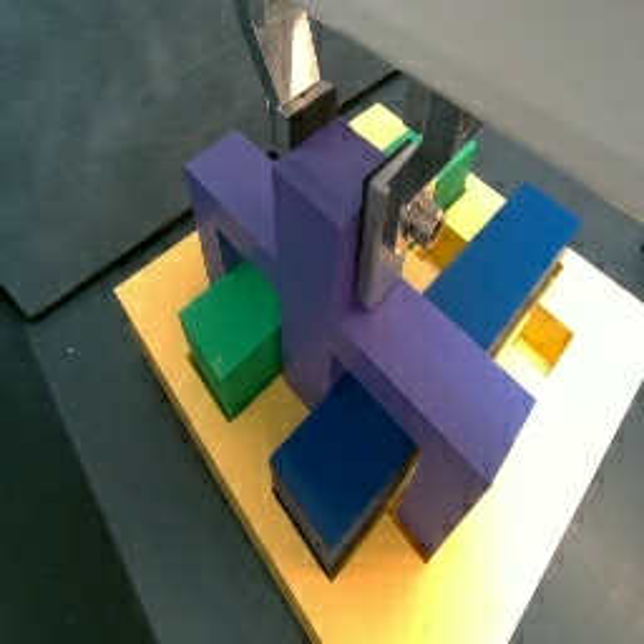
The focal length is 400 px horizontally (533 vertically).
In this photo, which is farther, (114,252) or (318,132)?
(114,252)

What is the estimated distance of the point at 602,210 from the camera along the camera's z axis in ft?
1.150

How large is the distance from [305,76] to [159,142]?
0.228 metres

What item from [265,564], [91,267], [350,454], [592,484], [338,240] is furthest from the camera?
[91,267]

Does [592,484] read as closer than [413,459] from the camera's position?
No

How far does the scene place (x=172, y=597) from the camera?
206 mm

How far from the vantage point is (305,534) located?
0.165m

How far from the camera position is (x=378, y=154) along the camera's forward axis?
5.07 inches

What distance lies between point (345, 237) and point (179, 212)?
9.82 inches

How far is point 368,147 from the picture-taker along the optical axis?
0.131 m

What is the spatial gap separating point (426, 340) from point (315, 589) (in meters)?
0.089

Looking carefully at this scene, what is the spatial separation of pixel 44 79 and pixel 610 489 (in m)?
0.426

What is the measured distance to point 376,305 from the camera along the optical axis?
0.457ft

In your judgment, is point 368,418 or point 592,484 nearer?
point 368,418

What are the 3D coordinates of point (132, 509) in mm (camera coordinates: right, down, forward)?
(-106, 80, 226)

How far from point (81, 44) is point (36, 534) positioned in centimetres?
25.7

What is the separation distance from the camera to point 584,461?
187 millimetres

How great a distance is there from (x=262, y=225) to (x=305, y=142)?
1.52 inches

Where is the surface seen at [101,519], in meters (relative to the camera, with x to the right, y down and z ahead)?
(-0.120, 0.083, 0.221)

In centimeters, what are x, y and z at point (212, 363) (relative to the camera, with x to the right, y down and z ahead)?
(-4.6, 1.3, 17.9)

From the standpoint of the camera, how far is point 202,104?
1.093 ft

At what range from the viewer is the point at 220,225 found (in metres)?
0.177

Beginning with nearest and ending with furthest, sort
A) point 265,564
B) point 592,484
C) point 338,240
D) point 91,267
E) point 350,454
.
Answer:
point 338,240, point 350,454, point 265,564, point 592,484, point 91,267
